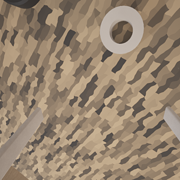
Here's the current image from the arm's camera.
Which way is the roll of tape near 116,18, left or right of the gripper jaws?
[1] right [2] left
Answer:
1
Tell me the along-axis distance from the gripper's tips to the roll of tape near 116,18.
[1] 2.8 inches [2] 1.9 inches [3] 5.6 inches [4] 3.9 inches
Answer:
4
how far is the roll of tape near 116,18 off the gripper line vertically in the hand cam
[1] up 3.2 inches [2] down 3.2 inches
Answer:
1
